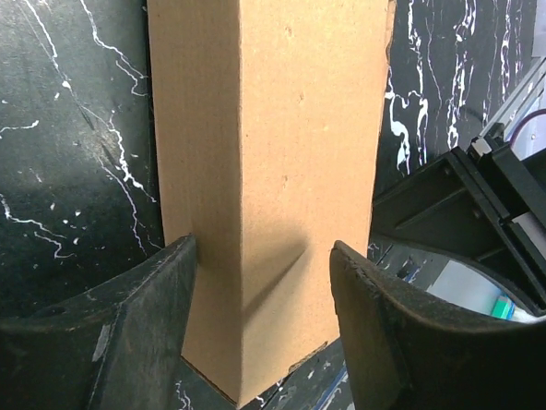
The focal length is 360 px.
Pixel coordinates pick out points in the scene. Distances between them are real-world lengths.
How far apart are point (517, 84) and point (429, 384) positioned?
597mm

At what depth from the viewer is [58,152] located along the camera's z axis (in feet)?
0.42

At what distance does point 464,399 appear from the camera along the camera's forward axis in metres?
0.06

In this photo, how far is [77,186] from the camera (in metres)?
0.14

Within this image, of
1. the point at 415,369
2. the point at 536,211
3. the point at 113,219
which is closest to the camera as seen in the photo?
the point at 415,369

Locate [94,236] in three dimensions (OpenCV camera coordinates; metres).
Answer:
(-0.073, 0.013, 0.146)

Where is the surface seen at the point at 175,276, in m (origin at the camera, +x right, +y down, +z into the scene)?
(-0.031, 0.023, 0.114)

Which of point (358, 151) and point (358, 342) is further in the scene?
point (358, 151)

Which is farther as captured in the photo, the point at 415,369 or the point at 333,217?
the point at 333,217

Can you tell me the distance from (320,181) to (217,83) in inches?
2.34

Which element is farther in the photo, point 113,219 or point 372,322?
point 113,219

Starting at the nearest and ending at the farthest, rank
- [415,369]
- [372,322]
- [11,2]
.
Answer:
[415,369]
[372,322]
[11,2]

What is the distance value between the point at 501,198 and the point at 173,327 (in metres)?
0.19

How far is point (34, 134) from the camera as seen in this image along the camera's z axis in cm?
12.3

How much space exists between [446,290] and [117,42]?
51.1 cm

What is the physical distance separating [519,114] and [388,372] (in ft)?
2.03

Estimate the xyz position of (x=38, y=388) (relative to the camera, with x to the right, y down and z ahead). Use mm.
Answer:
(-34, 26, 51)

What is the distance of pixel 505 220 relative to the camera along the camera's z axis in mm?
196

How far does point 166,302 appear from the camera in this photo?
10.5cm

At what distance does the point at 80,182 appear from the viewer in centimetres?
13.7

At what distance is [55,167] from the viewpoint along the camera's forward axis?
13.0cm

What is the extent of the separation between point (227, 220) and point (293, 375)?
0.20 m

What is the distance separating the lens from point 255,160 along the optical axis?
0.12 metres
